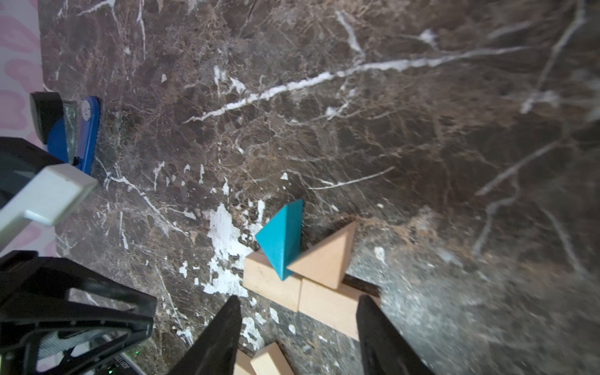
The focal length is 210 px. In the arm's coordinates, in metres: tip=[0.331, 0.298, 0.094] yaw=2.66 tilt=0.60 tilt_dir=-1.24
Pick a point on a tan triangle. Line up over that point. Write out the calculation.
Tan triangle: pixel (322, 263)
Spot straight below the gripper: (334, 263)
Offset right in the picture ≈ -0.008 m
Offset up in the picture ≈ -0.001 m
Picture right, in the arm's axes = (cos(yaw), sin(yaw)) = (cos(2.66), sin(2.66)) = (-0.886, 0.463)
Picture up, in the arm's axes = (-sin(yaw), cos(yaw)) = (-0.463, -0.886)
Move = offset right · picture right + offset up · picture up = -0.008 · (-0.886, 0.463) + (-0.001) · (-0.463, -0.886) = (0.008, -0.003) m
New position = tip + move = (0.331, 0.298) + (0.008, -0.003) = (0.339, 0.295) m
Length of the move = √(0.008² + (-0.003)²) = 0.009 m
Lined up already (within 0.02 m)? 0.009 < 0.02, so yes
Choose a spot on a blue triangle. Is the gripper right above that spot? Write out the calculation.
Blue triangle: pixel (278, 237)
Spot straight below the gripper: (334, 263)
Offset right in the picture ≈ -0.044 m
Offset up in the picture ≈ 0.012 m
Picture right, in the arm's axes = (cos(yaw), sin(yaw)) = (cos(2.66), sin(2.66)) = (-0.886, 0.463)
Picture up, in the arm's axes = (-sin(yaw), cos(yaw)) = (-0.463, -0.886)
Move = offset right · picture right + offset up · picture up = -0.044 · (-0.886, 0.463) + 0.012 · (-0.463, -0.886) = (0.033, -0.031) m
New position = tip + move = (0.331, 0.298) + (0.033, -0.031) = (0.364, 0.267) m
Length of the move = √(0.033² + (-0.031)²) = 0.045 m
Lined up (within 0.02 m)? 0.045 ≥ 0.02, so no
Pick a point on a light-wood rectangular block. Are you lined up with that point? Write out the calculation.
Light-wood rectangular block: pixel (261, 279)
Spot straight below the gripper: (334, 263)
Offset right in the picture ≈ -0.071 m
Offset up in the picture ≈ -0.032 m
Picture right, in the arm's axes = (cos(yaw), sin(yaw)) = (cos(2.66), sin(2.66)) = (-0.886, 0.463)
Picture up, in the arm's axes = (-sin(yaw), cos(yaw)) = (-0.463, -0.886)
Move = offset right · picture right + offset up · picture up = -0.071 · (-0.886, 0.463) + (-0.032) · (-0.463, -0.886) = (0.078, -0.005) m
New position = tip + move = (0.331, 0.298) + (0.078, -0.005) = (0.409, 0.293) m
Length of the move = √(0.078² + (-0.005)²) = 0.078 m
Lined up (within 0.02 m)? 0.078 ≥ 0.02, so no
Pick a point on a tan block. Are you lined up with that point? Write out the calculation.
Tan block: pixel (269, 362)
Spot straight below the gripper: (334, 263)
Offset right in the picture ≈ -0.066 m
Offset up in the picture ≈ -0.107 m
Picture right, in the arm's axes = (cos(yaw), sin(yaw)) = (cos(2.66), sin(2.66)) = (-0.886, 0.463)
Picture up, in the arm's axes = (-sin(yaw), cos(yaw)) = (-0.463, -0.886)
Move = offset right · picture right + offset up · picture up = -0.066 · (-0.886, 0.463) + (-0.107) · (-0.463, -0.886) = (0.108, 0.064) m
New position = tip + move = (0.331, 0.298) + (0.108, 0.064) = (0.439, 0.362) m
Length of the move = √(0.108² + 0.064²) = 0.126 m
Lined up (within 0.02 m)? 0.126 ≥ 0.02, so no
